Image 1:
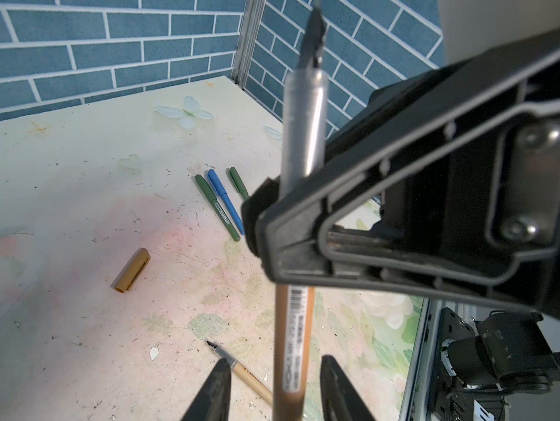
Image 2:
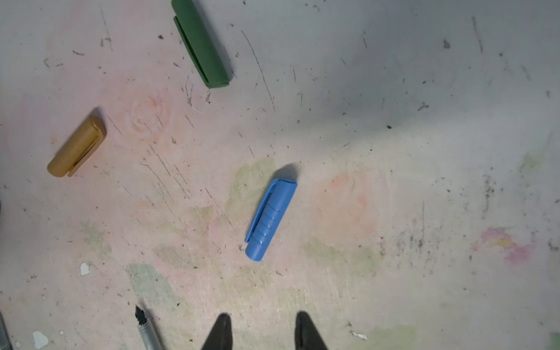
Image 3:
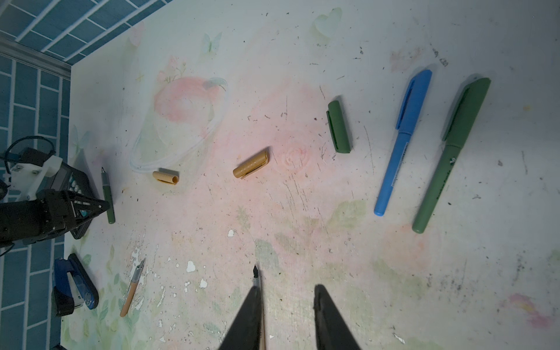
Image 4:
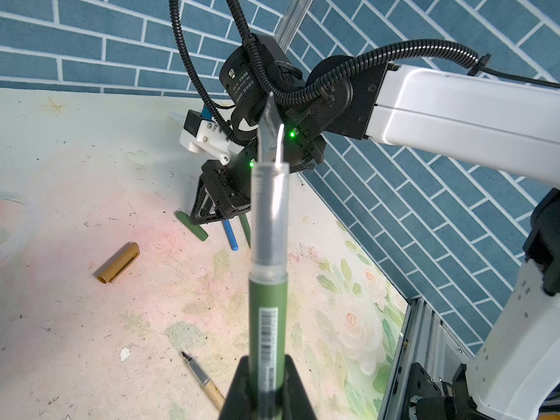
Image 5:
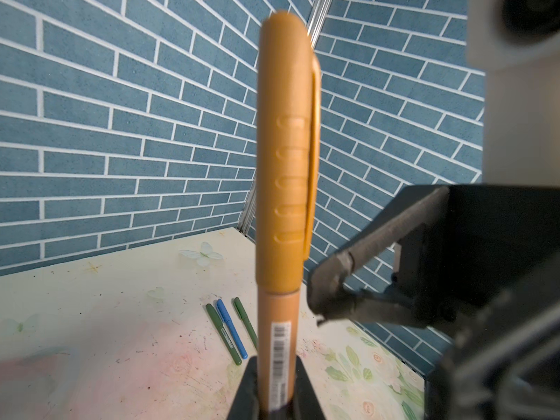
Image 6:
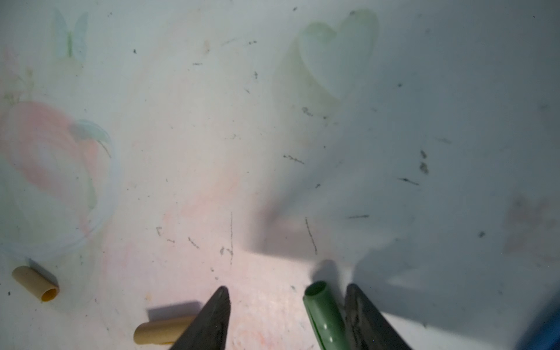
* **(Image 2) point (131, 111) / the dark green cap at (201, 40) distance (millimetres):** 74
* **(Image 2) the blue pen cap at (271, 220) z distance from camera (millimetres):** 167
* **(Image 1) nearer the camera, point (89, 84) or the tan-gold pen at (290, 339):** tan-gold pen at (290, 339)
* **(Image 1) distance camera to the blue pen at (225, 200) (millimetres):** 416
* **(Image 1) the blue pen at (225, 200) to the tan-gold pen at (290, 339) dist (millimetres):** 356
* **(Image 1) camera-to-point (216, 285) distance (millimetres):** 330
